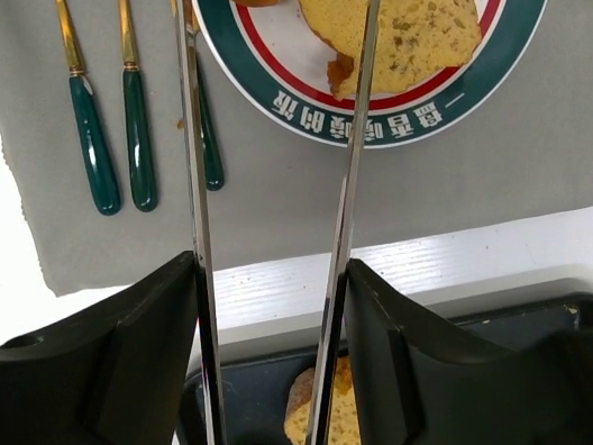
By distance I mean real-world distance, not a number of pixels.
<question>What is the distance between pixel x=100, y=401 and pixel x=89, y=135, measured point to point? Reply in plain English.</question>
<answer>Going straight from pixel x=100, y=401 to pixel x=89, y=135 covers 21.3 centimeters.</answer>
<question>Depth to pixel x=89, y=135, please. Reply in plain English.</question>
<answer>In this image, the depth of pixel x=89, y=135 is roughly 25.0 centimeters.</answer>
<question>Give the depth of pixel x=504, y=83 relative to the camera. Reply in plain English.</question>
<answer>From the viewpoint of this photo, pixel x=504, y=83 is 27.7 centimeters away.</answer>
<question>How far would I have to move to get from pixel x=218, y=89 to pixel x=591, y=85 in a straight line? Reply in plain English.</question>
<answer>Pixel x=218, y=89 and pixel x=591, y=85 sit about 23.8 centimeters from each other.</answer>
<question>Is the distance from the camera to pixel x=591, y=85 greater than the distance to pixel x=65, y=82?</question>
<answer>Yep.</answer>
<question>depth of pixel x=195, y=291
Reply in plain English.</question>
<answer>From the viewpoint of this photo, pixel x=195, y=291 is 14.2 centimeters away.</answer>
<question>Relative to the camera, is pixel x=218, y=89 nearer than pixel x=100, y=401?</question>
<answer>Nope.</answer>
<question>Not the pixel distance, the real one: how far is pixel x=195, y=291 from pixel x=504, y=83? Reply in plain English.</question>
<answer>distance from pixel x=195, y=291 to pixel x=504, y=83 is roughly 23.8 centimeters</answer>
